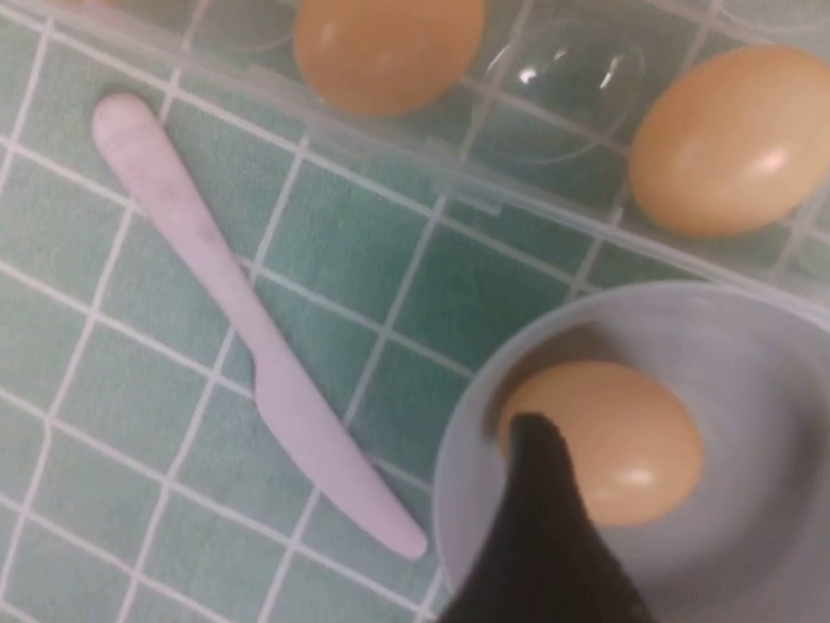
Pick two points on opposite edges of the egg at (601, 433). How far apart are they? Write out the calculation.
True span ≈ 5.1 cm
Opposite edges: (528, 379), (687, 497)
Apparent span = √((687 − 528)² + (497 − 379)²) = 198 px
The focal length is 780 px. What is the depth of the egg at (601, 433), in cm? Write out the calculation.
Distance from the camera = focal length × true span ÷ apparent span = 780 × 5.1 ÷ 198 = 20.1 cm
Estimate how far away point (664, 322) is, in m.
0.23
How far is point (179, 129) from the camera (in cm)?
25.5
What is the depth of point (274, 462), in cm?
26.2
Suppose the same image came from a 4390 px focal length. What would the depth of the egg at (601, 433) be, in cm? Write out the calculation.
Distance from the camera = focal length × true span ÷ apparent span = 4390 × 5.1 ÷ 198 = 113.1 cm
